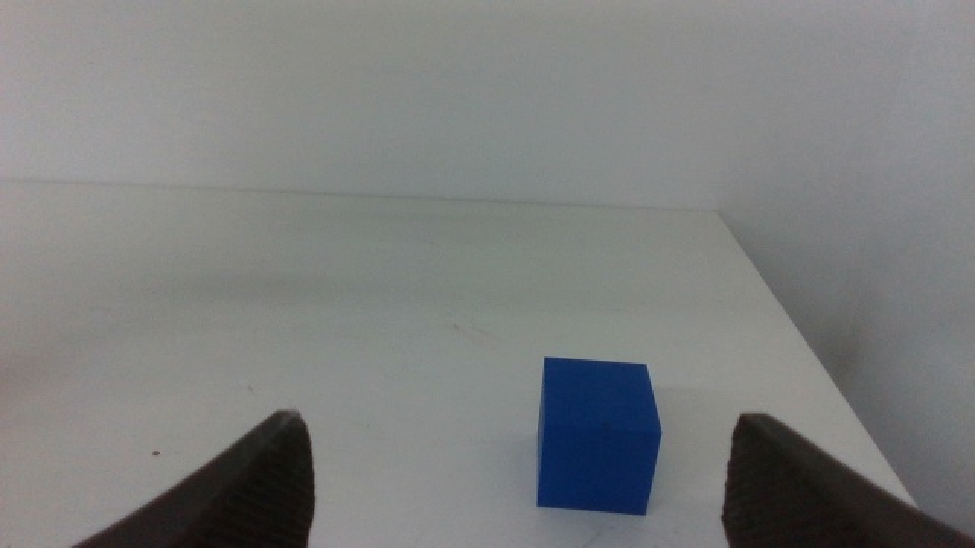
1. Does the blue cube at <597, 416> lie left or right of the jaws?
right
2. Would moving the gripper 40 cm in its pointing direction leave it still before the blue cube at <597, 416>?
no
